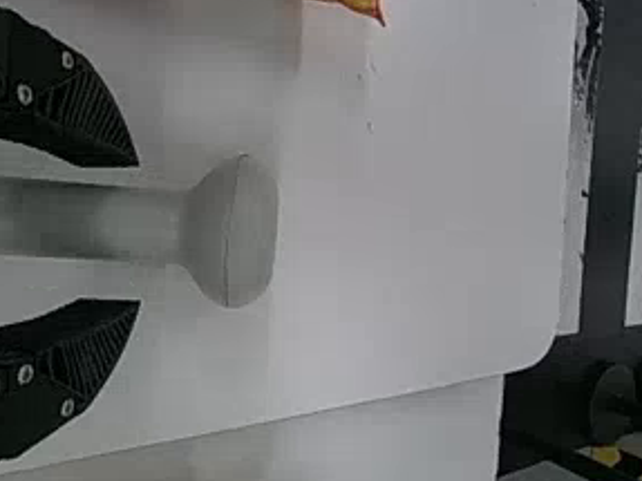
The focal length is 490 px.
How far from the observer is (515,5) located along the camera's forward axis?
0.37 meters

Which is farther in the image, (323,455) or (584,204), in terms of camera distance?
(584,204)

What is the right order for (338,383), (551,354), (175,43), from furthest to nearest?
(551,354)
(338,383)
(175,43)

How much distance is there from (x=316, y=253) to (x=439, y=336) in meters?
0.12

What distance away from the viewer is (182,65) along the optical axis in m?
0.24

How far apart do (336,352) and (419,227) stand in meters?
0.10

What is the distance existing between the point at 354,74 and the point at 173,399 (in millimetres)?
215

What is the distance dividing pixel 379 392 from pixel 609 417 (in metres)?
1.99

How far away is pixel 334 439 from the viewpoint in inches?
14.14

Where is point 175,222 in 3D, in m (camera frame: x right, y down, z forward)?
(-0.058, -0.007, 0.191)

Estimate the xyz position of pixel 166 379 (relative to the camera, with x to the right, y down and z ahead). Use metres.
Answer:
(-0.081, 0.072, 0.249)

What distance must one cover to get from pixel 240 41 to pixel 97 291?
0.492ft

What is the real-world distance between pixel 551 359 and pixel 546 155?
1.56 meters

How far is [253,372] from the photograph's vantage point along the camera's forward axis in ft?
0.91

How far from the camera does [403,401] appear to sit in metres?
0.40

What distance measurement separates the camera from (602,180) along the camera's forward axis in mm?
1850

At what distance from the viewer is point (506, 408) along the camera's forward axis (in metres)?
1.65

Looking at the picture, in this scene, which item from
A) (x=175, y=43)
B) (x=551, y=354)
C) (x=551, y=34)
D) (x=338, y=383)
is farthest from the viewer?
(x=551, y=354)

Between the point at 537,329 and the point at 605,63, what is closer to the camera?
the point at 537,329

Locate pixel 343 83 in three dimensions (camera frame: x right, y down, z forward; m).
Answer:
(0.013, -0.095, 0.295)

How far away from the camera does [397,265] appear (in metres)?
0.33

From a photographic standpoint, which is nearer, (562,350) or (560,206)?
(560,206)

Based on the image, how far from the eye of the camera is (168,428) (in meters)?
0.25
